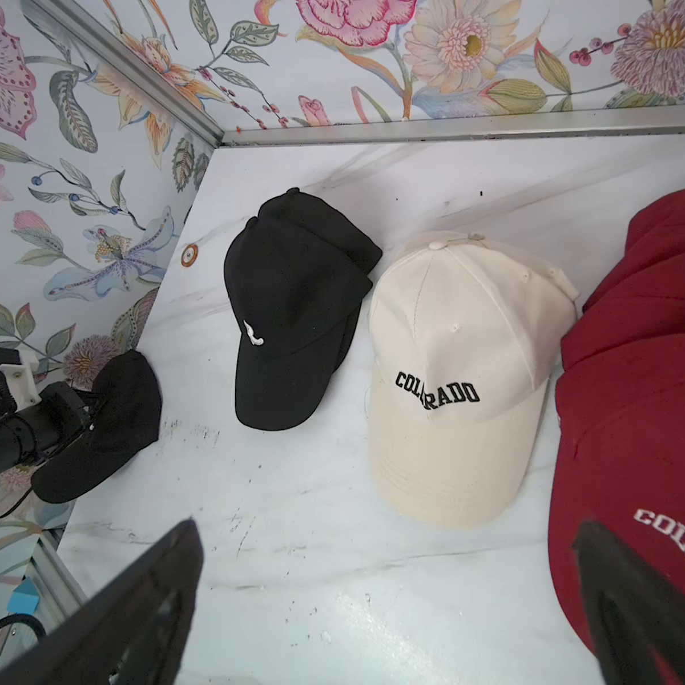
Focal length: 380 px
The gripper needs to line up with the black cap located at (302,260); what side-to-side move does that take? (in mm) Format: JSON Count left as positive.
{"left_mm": 93}
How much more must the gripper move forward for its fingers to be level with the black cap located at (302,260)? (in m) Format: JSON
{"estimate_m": 0.334}
